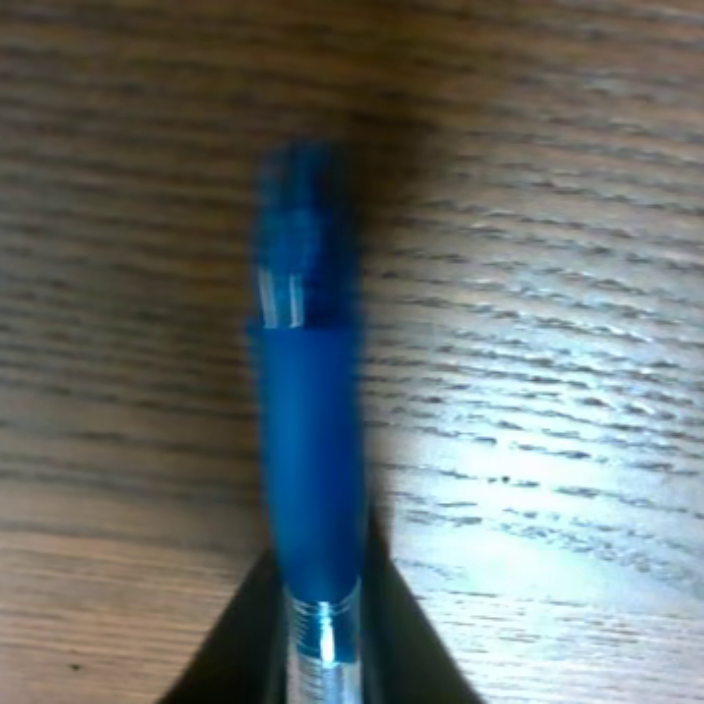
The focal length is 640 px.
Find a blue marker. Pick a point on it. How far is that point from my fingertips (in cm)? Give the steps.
Where the fingertips would meet: at (325, 586), depth ≈ 9.5 cm
Blue marker: at (307, 327), depth ≈ 7.0 cm
Forward = object depth − fingertip depth = 7.0 − 9.5 = -2.5 cm
Right of the fingertips ≈ -0.2 cm
Down from the fingertips ≈ -3.8 cm
Total distance = √(forward² + right² + down²) = √((-2.5)² + (-0.2)² + (-3.8)²) = 4.6 cm
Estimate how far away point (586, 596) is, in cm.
9.8
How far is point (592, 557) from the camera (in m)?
0.094
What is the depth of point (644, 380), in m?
0.078
